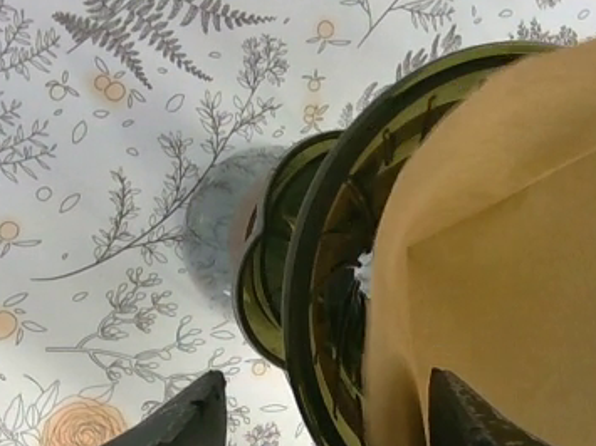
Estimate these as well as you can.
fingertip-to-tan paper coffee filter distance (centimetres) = 5
